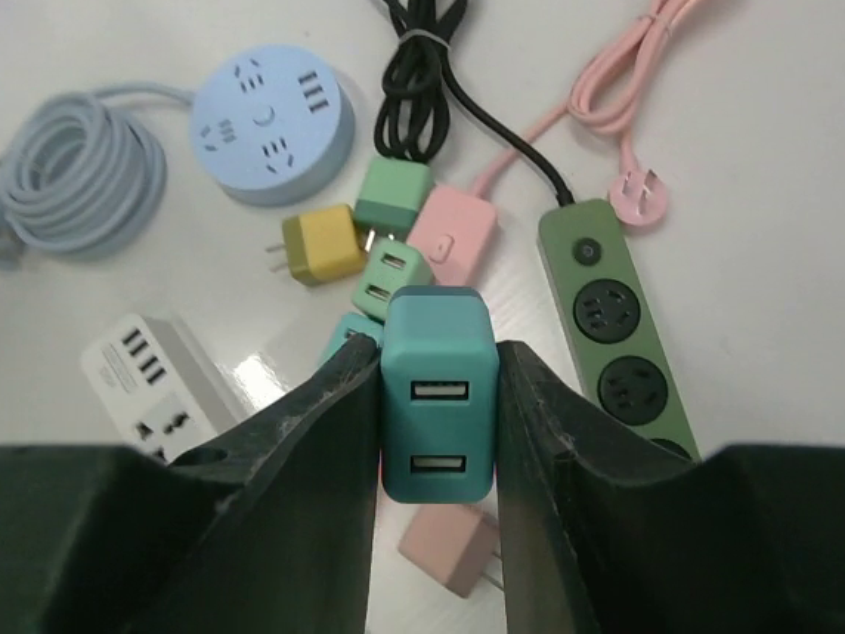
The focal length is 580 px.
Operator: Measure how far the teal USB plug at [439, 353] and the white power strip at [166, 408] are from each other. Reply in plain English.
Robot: 28.0 cm or so.
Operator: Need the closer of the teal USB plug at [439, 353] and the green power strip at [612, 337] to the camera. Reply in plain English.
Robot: It looks like the teal USB plug is nearer.
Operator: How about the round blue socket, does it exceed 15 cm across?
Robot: no
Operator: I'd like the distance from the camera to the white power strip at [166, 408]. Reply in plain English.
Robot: Depth: 34.0 cm.
